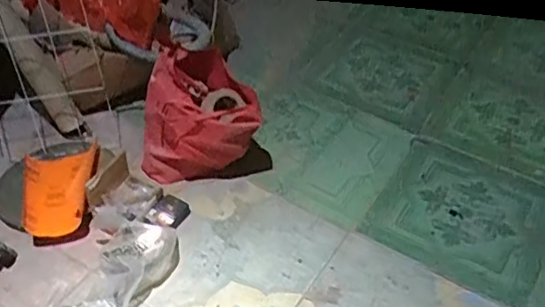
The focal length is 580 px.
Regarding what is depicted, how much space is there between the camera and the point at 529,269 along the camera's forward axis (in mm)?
1190

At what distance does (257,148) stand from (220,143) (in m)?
0.21

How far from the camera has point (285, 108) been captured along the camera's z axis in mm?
1554

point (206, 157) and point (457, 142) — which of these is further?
point (457, 142)

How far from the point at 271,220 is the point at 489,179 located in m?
0.54

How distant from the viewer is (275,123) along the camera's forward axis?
155.1 cm

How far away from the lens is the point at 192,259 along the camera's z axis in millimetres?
1215

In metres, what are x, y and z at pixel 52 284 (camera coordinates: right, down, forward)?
(-0.445, 0.265, 1.164)

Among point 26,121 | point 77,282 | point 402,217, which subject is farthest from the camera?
point 26,121

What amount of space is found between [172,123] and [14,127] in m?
0.49

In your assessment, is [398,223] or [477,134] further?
[477,134]

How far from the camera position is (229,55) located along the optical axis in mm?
1815

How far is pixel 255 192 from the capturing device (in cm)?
134.6

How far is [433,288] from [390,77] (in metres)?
0.66

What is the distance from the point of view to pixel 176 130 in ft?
4.01

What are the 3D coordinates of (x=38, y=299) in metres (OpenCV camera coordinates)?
(-0.464, 0.289, 1.140)

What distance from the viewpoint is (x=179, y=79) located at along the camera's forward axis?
1238mm

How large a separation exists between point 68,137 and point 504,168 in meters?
1.08

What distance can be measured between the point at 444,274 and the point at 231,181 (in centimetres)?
51.0

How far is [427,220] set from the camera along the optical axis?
1.29 m

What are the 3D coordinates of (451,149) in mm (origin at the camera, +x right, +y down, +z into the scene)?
(457, -10, 1472)

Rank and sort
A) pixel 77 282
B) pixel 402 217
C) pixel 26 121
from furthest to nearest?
pixel 26 121 → pixel 402 217 → pixel 77 282

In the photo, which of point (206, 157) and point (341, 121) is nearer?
point (206, 157)
